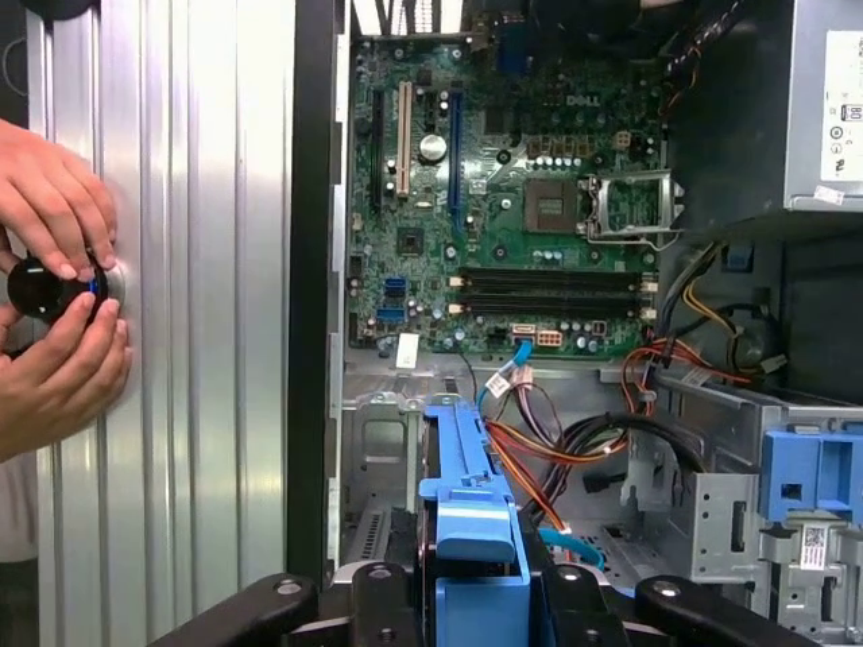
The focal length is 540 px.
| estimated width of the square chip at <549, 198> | 4.0 centimetres. |
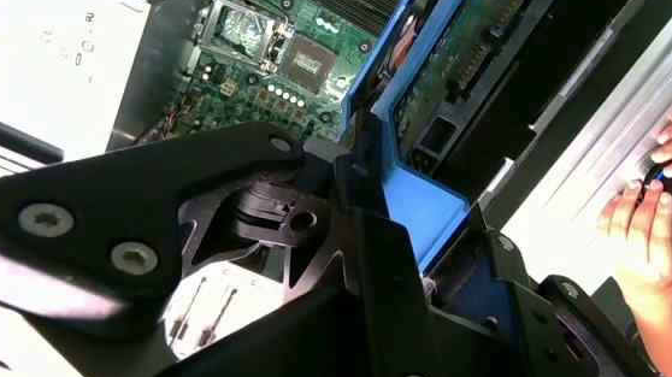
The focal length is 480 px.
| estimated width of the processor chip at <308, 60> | 4.0 centimetres. |
